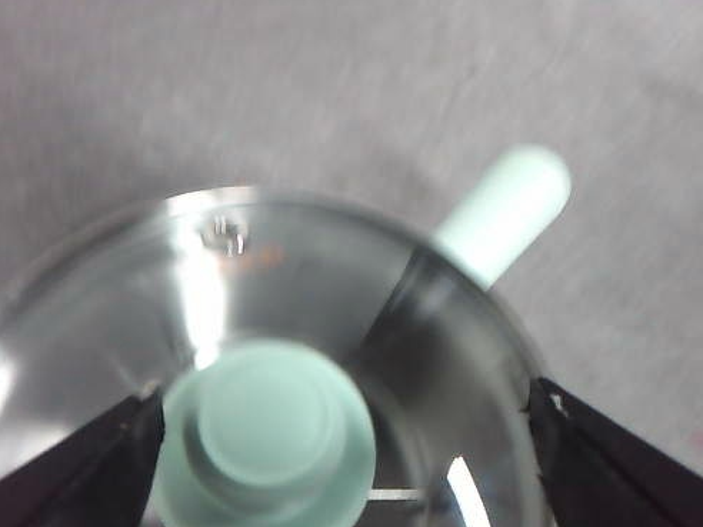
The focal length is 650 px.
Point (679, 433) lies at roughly 33 cm from the camera.
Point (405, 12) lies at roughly 45 cm from the camera.
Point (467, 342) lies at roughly 19 cm from the camera.
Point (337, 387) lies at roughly 13 cm from the camera.
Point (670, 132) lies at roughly 43 cm from the camera.
